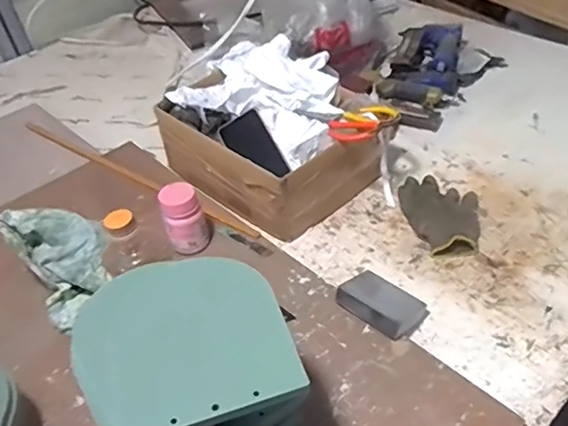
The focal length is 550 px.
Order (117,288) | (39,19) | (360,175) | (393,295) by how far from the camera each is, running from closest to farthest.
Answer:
(117,288) < (393,295) < (360,175) < (39,19)

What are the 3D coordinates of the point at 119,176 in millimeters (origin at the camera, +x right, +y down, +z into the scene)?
(-291, -62, 996)

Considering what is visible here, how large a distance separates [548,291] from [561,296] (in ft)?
0.059

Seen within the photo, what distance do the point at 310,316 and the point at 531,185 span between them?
457 mm

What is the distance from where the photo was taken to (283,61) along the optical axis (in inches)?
36.84

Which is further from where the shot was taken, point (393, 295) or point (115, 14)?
point (115, 14)

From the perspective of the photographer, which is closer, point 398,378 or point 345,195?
point 398,378

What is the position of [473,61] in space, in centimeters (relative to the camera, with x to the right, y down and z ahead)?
(42.6, -33.6, 122.9)

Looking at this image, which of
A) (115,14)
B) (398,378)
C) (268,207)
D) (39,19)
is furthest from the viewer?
(115,14)

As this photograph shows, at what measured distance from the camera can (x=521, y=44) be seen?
1.300 meters

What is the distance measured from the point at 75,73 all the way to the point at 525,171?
40.92 inches

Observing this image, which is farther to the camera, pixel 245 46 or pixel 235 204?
pixel 245 46

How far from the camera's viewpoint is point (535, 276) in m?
0.748

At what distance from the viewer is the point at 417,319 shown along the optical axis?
0.693m

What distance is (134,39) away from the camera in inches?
59.71

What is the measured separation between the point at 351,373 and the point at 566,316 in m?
0.299

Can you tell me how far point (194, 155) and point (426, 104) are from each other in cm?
48.6

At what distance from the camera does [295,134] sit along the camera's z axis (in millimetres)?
933

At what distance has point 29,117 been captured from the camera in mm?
1221

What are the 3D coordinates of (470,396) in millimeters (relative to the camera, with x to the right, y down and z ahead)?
(214, 210, 599)

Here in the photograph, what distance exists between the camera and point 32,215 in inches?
29.92

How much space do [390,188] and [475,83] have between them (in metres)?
0.406

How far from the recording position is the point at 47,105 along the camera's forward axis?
49.31 inches
